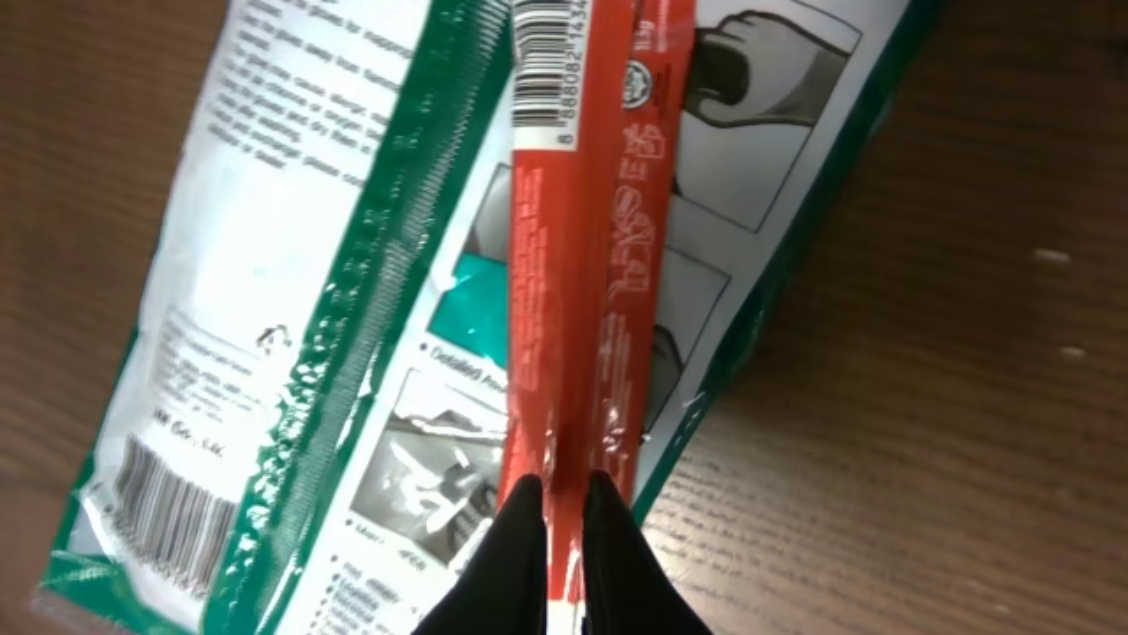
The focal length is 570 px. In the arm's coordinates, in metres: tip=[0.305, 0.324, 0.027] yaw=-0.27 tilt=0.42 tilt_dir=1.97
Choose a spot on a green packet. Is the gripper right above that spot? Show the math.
Green packet: at (279, 510)
Going straight down, the gripper lands at: (601, 454)
Gap right in the image ≈ -0.074 m
Gap up in the image ≈ -0.015 m
Image right, in the arm's axes = (cos(yaw), sin(yaw)) = (cos(-0.27), sin(-0.27)) = (0.964, -0.267)
Image up, in the arm's axes = (-sin(yaw), cos(yaw)) = (0.267, 0.964)
Move = gap right × image right + gap up × image up = -0.074 × (0.964, -0.267) + (-0.015) × (0.267, 0.964) = (-0.075, 0.005) m
Goal = tip + move = (0.305, 0.324) + (-0.075, 0.005) = (0.230, 0.329) m
Distance to move = √((-0.075)² + 0.005²) = 0.075 m
Lined up (within 0.02 m)? 0.075 ≥ 0.02, so no
